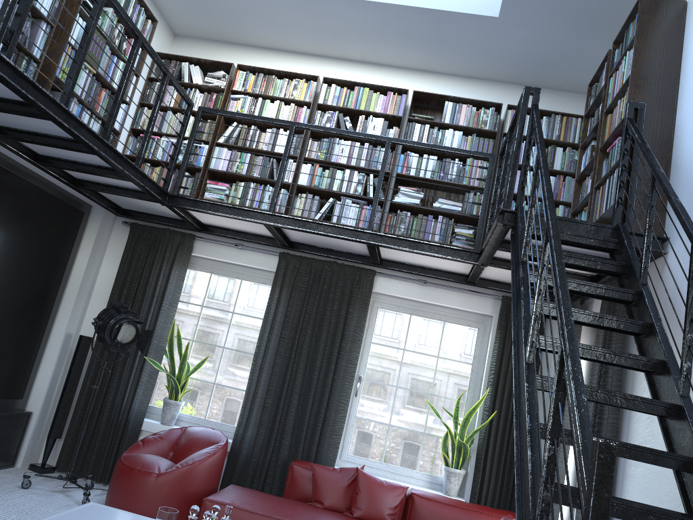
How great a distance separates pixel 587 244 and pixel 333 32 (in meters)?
3.52

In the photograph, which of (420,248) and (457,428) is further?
(457,428)

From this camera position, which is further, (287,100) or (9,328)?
(287,100)

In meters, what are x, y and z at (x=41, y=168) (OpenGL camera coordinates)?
(-2.42, 0.54, -4.75)

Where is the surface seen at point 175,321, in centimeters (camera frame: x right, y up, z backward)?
(-168, -84, -589)

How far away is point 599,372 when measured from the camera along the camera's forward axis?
3.81m

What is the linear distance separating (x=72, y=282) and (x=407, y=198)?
3.26 m

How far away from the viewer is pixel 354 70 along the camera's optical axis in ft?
20.4

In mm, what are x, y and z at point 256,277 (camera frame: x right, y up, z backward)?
(-881, -412, -5889)

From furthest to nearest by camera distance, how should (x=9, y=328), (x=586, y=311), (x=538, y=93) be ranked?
1. (x=9, y=328)
2. (x=538, y=93)
3. (x=586, y=311)

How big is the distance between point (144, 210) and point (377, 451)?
318 centimetres

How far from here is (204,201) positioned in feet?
16.4

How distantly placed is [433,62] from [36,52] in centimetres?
353

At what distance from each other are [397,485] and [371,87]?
11.9 feet

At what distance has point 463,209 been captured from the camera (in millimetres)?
5470

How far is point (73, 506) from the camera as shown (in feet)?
14.9

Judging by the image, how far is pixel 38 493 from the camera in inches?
183

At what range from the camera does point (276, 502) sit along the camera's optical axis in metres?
4.47

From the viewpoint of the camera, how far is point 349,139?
19.0 feet

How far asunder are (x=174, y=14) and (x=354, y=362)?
12.9ft

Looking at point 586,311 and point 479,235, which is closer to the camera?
point 586,311

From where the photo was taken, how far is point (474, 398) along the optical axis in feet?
17.7

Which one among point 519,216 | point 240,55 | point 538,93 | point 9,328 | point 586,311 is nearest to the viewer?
point 586,311
